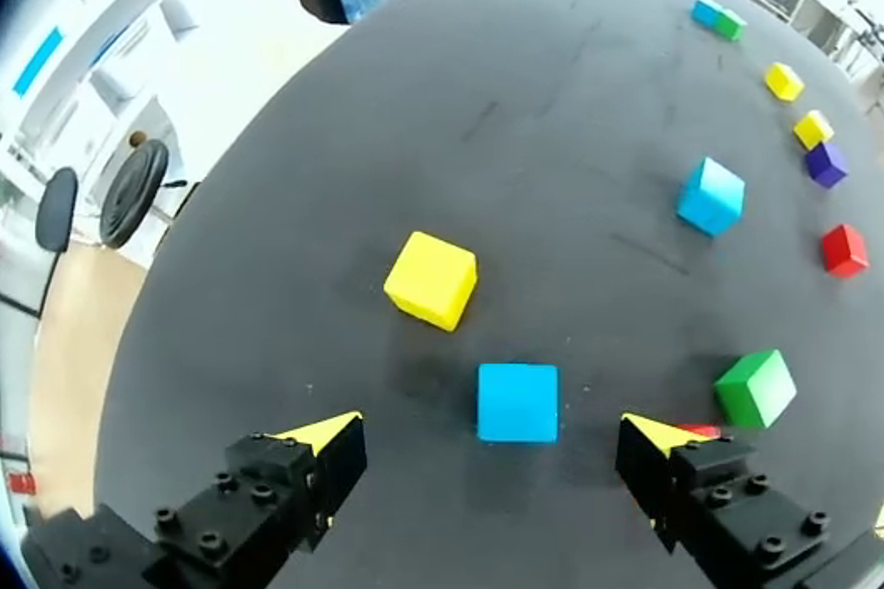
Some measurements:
Does the blue cube located at (519, 401) measure less than 5 centimetres from side to side?
(A) No
(B) Yes
Answer: B
camera to the green cube located at (756, 387) distance pls
(A) 52.1 centimetres
(B) 12.8 centimetres
(C) 25.9 centimetres
(D) 6.4 centimetres
Answer: B
I'd like to know the distance between the yellow cube located at (431, 279) and the green cube located at (756, 387).
(A) 16.1 centimetres
(B) 8.7 centimetres
(C) 29.9 centimetres
(D) 55.5 centimetres
Answer: A
